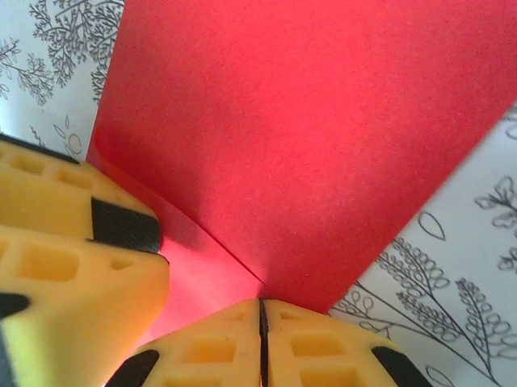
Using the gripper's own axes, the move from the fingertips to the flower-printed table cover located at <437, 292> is 3.7 cm right, 2.3 cm up and 1.7 cm back.
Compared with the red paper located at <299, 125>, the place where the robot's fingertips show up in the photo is lower.
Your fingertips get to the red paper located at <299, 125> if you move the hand 0.8 cm right, 5.5 cm up and 0.4 cm forward.
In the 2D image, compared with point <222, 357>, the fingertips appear higher.
